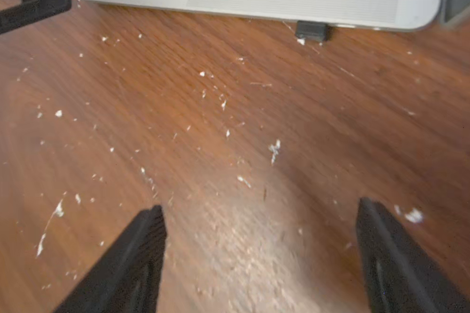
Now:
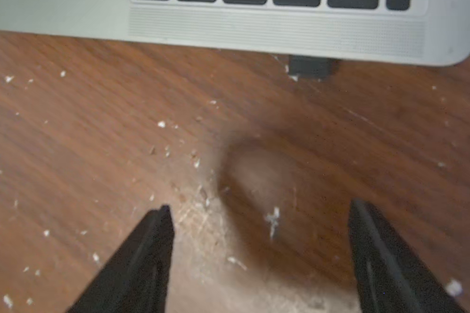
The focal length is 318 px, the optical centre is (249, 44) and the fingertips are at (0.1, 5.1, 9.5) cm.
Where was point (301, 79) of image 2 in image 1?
[306, 43]
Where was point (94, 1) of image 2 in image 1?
out of view
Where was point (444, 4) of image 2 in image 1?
out of view
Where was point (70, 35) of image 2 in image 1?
[147, 6]
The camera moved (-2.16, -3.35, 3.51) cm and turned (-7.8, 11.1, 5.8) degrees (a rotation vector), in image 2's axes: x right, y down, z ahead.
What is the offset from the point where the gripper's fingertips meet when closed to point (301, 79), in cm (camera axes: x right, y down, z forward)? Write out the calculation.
Match in image 1: (306, 43)
Lens distortion: small
With the camera's turn undone = (306, 43) rotated by (7.8, -11.1, -5.8) degrees = (241, -3)
Shift in y = -3 - 79 = -82 px
Pixels from centre = -3 - 44 = -47 px
Depth = (focal length * move down - pixels from centre * move ahead) / shift = (318 * (-3.35) - (-47) * 3.51) / (-82) = (-1065.3 - (-164.97)) / (-82) = -900.33 / (-82) = 11.0 cm
Right of the camera = (x - centre x) * depth / focal length = (301 - 249) * 11.0 / 318 = 1.8 cm
Down from the camera = (y - centre y) * depth / focal length = (79 - 44) * 11.0 / 318 = 1.2 cm
Offset = (right, down, depth) - fingertips = (1.8, 1.2, 11.0) - (0.1, 5.1, 9.5) = (1.7, -3.9, 1.5) cm
If I closed now, would that point be between the fingertips? no
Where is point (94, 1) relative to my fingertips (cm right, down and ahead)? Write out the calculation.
Match in image 1: out of view, so can't triangulate
Depth by eye ≈ 12.9 cm
Right of the camera = (x - centre x) * depth / focal length = (94 - 249) * 12.9 / 318 = -6.3 cm
Down from the camera = (y - centre y) * depth / focal length = (1 - 44) * 12.9 / 318 = -1.7 cm
Offset = (right, down, depth) - fingertips = (-6.3, -1.7, 12.9) - (0.1, 5.1, 9.5) = (-6.4, -6.8, 3.4) cm
If I closed now, would that point be between the fingertips? no
